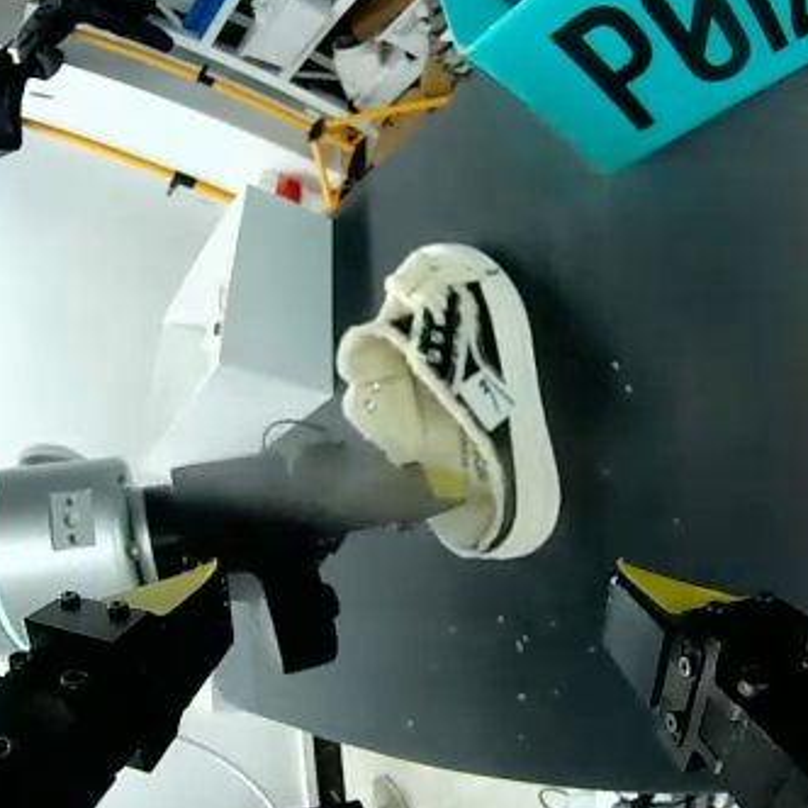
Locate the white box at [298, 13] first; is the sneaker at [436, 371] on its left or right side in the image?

Right.

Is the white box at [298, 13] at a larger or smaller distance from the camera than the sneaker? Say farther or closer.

Farther.

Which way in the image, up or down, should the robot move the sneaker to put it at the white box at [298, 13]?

Up.

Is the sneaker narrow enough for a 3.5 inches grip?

No.

